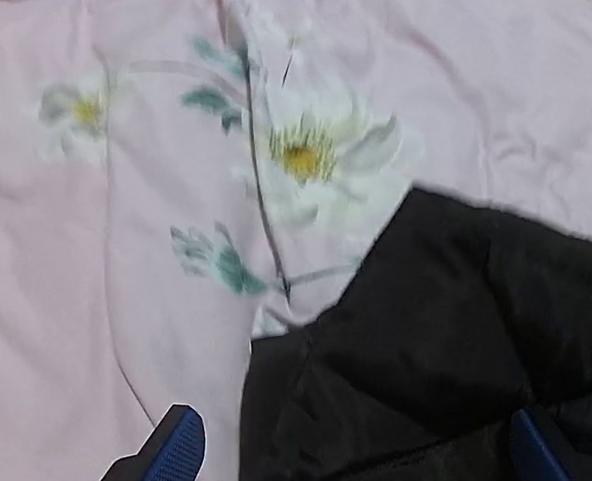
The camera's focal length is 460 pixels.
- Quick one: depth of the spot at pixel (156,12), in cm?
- Approximately 35.7 centimetres
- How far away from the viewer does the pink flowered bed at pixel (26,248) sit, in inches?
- Approximately 9.3 inches
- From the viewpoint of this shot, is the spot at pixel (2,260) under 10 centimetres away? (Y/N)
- N
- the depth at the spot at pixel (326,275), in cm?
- Approximately 25.6 centimetres
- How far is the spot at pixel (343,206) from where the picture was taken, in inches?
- Approximately 11.1 inches
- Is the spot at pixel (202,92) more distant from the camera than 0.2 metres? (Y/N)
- Y
